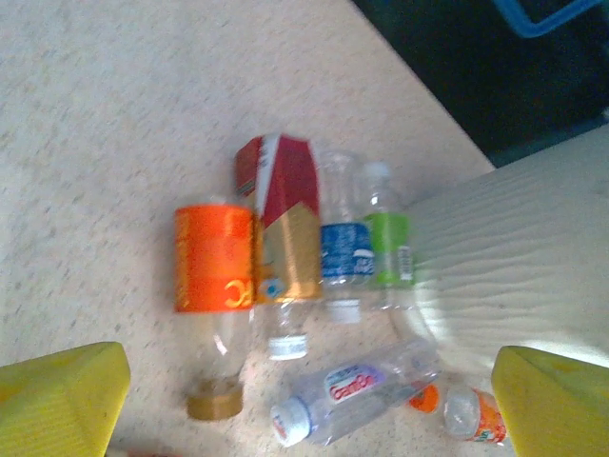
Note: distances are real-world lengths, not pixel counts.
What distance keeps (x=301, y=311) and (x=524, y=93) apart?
1.599ft

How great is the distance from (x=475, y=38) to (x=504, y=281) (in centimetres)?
36.9

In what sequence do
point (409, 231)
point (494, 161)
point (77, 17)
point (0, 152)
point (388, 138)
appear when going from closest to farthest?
point (0, 152) → point (77, 17) → point (409, 231) → point (388, 138) → point (494, 161)

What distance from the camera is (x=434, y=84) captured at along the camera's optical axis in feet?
1.899

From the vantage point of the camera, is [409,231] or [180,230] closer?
[180,230]

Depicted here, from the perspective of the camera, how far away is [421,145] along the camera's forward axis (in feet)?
1.782

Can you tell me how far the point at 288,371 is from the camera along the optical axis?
0.334 metres

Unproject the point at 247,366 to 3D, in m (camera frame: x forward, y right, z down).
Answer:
(0.313, -0.048, 0.117)

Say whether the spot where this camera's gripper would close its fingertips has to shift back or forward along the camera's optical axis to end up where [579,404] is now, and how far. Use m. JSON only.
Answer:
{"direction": "back", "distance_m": 0.029}

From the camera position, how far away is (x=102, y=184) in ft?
0.914

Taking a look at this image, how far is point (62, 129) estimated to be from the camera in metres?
0.271

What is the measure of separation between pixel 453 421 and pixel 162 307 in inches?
13.41

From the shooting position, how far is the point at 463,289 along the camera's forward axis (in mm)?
340

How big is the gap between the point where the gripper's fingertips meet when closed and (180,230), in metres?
0.198

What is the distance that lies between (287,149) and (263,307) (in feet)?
0.462

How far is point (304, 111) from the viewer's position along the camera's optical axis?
0.419 m

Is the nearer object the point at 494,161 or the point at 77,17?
the point at 77,17

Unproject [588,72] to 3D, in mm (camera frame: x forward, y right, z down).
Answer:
(491, 381, -208)

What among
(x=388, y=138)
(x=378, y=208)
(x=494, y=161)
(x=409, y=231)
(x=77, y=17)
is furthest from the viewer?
(x=494, y=161)

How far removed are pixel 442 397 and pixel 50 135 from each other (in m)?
0.477

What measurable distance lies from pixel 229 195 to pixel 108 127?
11.1 cm

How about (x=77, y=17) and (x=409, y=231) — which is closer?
(x=77, y=17)

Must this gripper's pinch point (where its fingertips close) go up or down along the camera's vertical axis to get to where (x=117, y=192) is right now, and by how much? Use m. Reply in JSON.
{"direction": "up", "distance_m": 0.061}

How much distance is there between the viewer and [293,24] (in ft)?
1.448

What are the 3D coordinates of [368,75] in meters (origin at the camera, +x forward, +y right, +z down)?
(0.506, 0.088, -0.208)

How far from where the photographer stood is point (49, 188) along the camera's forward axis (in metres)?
0.258

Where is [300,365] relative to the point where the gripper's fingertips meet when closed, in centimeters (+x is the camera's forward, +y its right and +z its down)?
(25.0, -0.5, 9.3)
